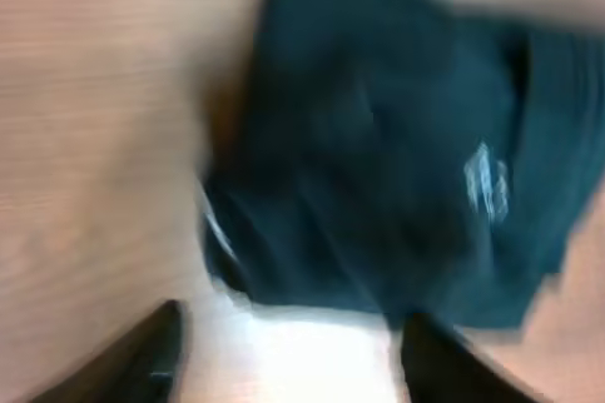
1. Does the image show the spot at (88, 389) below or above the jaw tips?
Below.
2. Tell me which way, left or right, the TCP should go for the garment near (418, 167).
right
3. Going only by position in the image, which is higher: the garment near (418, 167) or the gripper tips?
The garment near (418, 167).
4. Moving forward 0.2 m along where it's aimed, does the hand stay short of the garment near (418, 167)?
No.
